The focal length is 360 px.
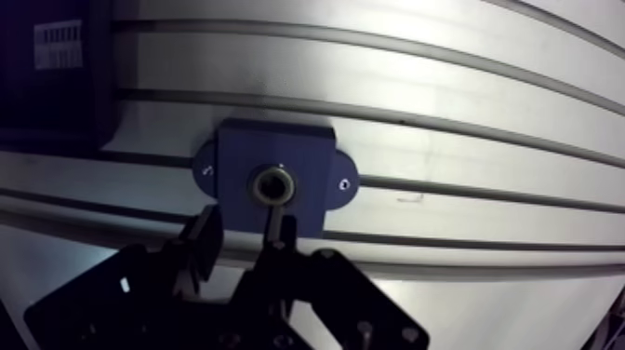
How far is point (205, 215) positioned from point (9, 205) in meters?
0.28

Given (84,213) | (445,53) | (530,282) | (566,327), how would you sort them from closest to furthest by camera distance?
(445,53) → (84,213) → (530,282) → (566,327)

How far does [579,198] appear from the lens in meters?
0.27

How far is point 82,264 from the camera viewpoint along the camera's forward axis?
28.3 centimetres

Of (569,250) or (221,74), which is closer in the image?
(221,74)

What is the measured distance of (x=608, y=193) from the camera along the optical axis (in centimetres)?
26.5

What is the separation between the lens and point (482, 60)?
0.22m

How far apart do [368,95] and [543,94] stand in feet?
0.47

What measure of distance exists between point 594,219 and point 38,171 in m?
0.54

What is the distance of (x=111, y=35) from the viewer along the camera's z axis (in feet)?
0.68

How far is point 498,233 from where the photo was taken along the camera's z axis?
28.1cm

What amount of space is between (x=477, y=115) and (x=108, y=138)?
26.9 cm

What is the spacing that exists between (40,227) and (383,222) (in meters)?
0.32

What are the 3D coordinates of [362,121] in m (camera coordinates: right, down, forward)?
(0.037, -0.043, 0.240)

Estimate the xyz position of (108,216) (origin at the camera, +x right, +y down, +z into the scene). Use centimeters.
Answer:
(-17.5, 2.8, 27.5)

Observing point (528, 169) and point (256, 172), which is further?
point (528, 169)

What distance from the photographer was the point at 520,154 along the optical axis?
9.83 inches

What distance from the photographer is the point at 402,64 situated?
0.730ft

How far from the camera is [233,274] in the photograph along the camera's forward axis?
0.944 ft

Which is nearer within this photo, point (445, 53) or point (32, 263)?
point (445, 53)

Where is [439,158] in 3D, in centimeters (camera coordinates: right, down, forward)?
(9.7, -1.9, 25.2)

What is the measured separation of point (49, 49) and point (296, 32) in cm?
18.8

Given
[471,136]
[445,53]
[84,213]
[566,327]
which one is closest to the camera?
[445,53]
